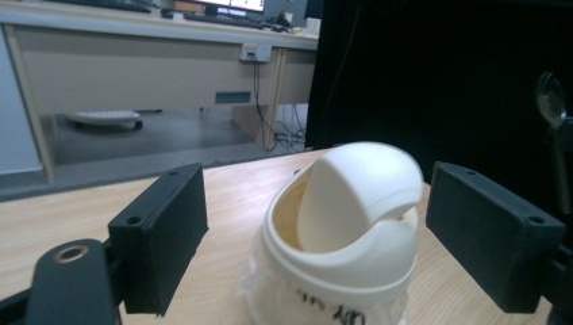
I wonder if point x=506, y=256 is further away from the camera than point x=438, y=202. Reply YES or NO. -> NO
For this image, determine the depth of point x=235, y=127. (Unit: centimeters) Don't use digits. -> two hundred twenty-one centimetres
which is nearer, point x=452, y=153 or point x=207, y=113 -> point x=452, y=153
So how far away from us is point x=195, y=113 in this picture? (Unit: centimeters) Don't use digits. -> two hundred thirty-three centimetres
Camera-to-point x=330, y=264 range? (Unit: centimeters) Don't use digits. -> twenty centimetres
